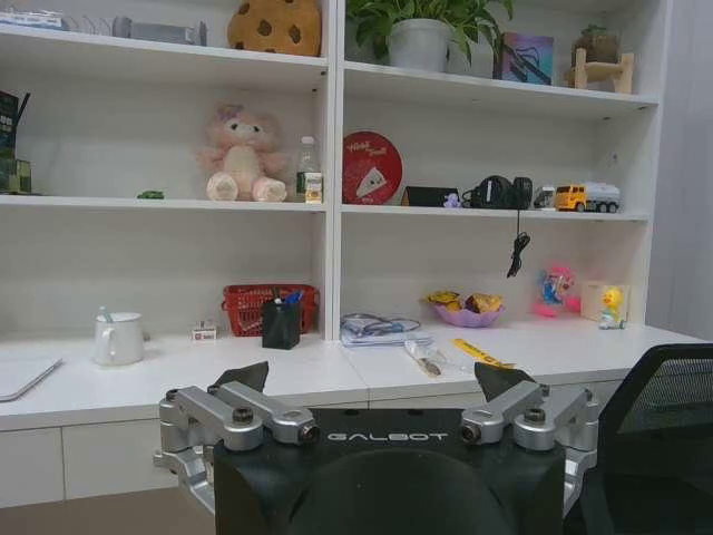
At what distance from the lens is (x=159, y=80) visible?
45.11 inches

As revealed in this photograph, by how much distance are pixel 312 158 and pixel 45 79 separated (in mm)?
707

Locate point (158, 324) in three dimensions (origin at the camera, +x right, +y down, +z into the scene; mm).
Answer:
(-546, 151, 1234)

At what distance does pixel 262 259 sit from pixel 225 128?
374 millimetres

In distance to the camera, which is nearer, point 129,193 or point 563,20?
point 129,193

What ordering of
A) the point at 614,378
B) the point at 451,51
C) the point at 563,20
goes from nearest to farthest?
the point at 614,378 → the point at 451,51 → the point at 563,20

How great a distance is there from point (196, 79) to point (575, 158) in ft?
4.094

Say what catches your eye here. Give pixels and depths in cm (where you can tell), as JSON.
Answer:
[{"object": "yellow ruler", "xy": [481, 354]}, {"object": "tiny green toy", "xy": [150, 195], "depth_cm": 103.6}]

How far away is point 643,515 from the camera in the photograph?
34.73 inches

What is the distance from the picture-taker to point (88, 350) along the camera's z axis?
0.991m

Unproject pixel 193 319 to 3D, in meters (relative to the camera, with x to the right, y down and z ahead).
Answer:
(-0.456, 0.138, 1.257)

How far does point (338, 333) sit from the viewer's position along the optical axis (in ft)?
3.672

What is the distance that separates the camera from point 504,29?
4.536 feet

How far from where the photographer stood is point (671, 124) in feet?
5.032

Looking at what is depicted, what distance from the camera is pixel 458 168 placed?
1410 millimetres

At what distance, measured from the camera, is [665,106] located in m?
1.522

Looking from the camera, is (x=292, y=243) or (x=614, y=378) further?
(x=292, y=243)

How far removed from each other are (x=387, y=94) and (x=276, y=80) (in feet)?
1.035
